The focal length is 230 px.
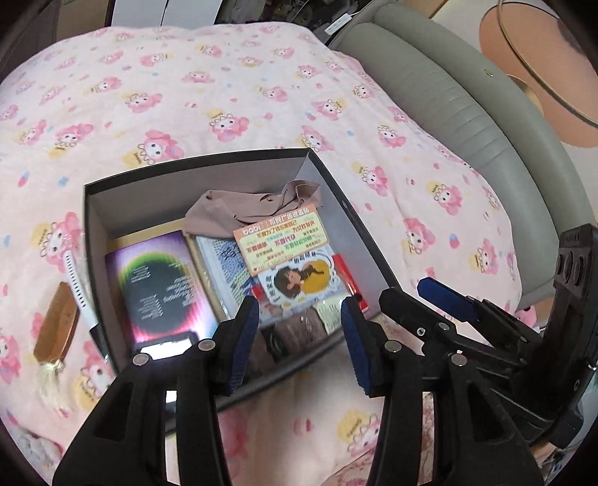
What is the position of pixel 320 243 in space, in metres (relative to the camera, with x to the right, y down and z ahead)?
(0.029, -0.007, 0.279)

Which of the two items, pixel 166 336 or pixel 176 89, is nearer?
pixel 166 336

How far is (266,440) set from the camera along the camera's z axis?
0.195 m

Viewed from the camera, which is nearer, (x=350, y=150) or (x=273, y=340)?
(x=273, y=340)

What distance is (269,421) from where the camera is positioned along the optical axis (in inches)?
8.15

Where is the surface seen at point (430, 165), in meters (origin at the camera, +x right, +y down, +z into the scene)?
(0.359, -0.227, 0.511)

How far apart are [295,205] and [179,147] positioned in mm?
221

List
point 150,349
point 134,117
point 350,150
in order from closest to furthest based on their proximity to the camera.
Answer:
point 150,349
point 134,117
point 350,150

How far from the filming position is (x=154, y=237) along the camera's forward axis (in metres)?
0.229

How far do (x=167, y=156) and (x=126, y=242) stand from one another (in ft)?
0.502

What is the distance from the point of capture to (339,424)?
226 millimetres

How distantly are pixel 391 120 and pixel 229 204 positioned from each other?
0.560 meters

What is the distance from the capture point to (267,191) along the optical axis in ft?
1.090

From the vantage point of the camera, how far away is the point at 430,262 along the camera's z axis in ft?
1.312

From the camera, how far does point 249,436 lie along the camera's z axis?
0.627 feet

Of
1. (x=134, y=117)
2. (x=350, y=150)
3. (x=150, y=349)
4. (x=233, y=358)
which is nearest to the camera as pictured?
(x=233, y=358)

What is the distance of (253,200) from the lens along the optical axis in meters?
0.285

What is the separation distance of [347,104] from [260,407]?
0.692 meters

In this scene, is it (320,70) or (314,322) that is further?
(320,70)

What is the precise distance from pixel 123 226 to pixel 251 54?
66.7 centimetres

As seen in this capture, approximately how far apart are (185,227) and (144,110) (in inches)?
11.73

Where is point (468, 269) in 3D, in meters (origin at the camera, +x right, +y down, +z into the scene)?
(0.379, 0.044, 0.402)

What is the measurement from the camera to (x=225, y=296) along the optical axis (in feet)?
0.783
